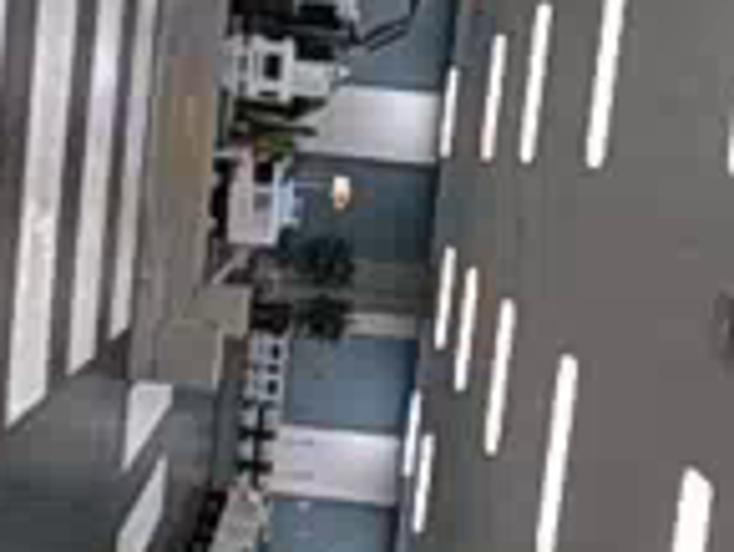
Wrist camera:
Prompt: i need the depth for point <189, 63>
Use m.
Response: 7.061 m

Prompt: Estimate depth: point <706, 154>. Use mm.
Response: 4727 mm

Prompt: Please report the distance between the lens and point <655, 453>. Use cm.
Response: 492.4 cm

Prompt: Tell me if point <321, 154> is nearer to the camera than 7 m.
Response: no

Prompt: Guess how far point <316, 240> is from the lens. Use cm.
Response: 1418.6 cm

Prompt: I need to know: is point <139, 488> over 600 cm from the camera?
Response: yes

